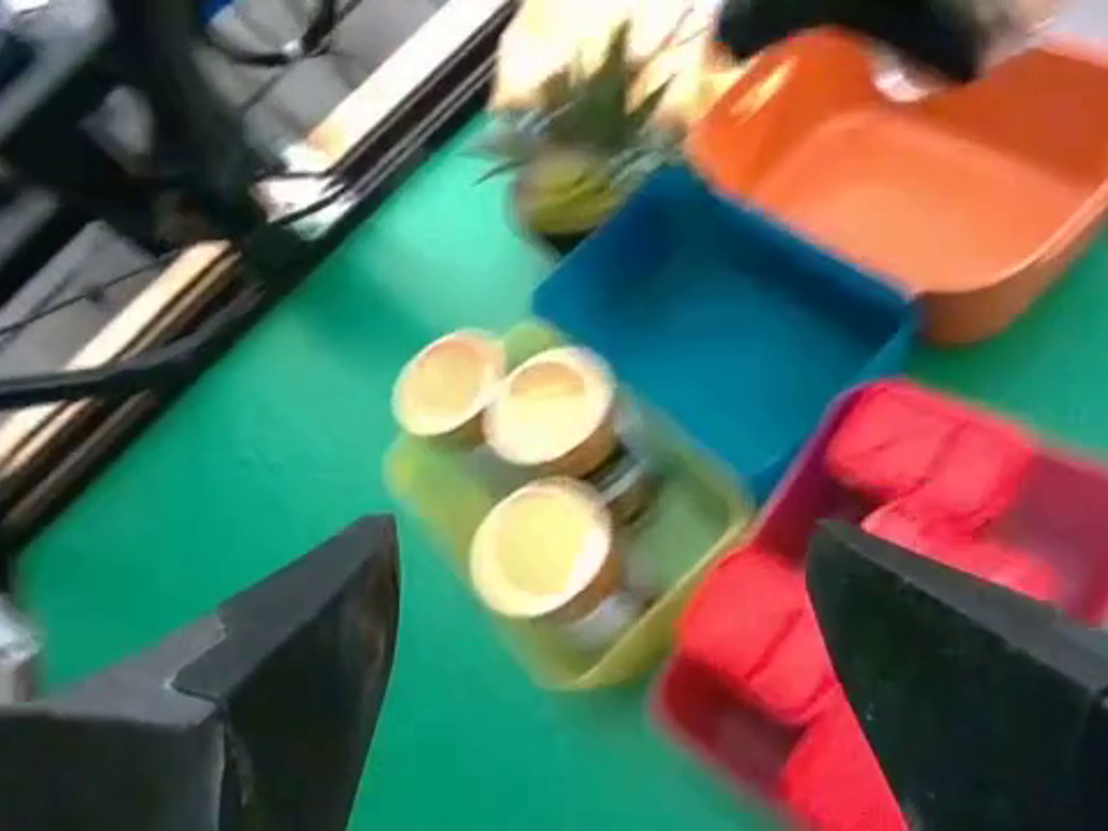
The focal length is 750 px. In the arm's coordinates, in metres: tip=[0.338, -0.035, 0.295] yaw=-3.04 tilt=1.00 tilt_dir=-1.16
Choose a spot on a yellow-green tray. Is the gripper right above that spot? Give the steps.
Yellow-green tray: at (444, 485)
Where the gripper would land: (803, 740)
Error right in the picture ≈ -0.195 m
Error up in the picture ≈ 0.173 m
Picture right, in the arm's axes = (cos(yaw), sin(yaw)) = (cos(-3.04), sin(-3.04)) = (-0.995, -0.101)
Picture up, in the arm's axes = (-sin(yaw), cos(yaw)) = (0.101, -0.995)
Move = error right × picture right + error up × picture up = -0.195 × (-0.995, -0.101) + 0.173 × (0.101, -0.995) = (0.211, -0.152) m
Target = tip + move = (0.338, -0.035) + (0.211, -0.152) = (0.549, -0.187) m
Length of the move = √(0.211² + (-0.152)²) = 0.260 m
Lined up (within 0.02 m)? 0.260 ≥ 0.02, so no
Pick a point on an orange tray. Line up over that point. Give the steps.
Orange tray: at (956, 188)
Where the gripper would land: (803, 740)
Error right in the picture ≈ 0.131 m
Error up in the picture ≈ 0.311 m
Picture right, in the arm's axes = (cos(yaw), sin(yaw)) = (cos(-3.04), sin(-3.04)) = (-0.995, -0.101)
Picture up, in the arm's axes = (-sin(yaw), cos(yaw)) = (0.101, -0.995)
Move = error right × picture right + error up × picture up = 0.131 × (-0.995, -0.101) + 0.311 × (0.101, -0.995) = (-0.099, -0.323) m
Target = tip + move = (0.338, -0.035) + (-0.099, -0.323) = (0.239, -0.358) m
Length of the move = √((-0.099)² + (-0.323)²) = 0.338 m
Lined up before moving (within 0.02 m)? 0.338 ≥ 0.02, so no
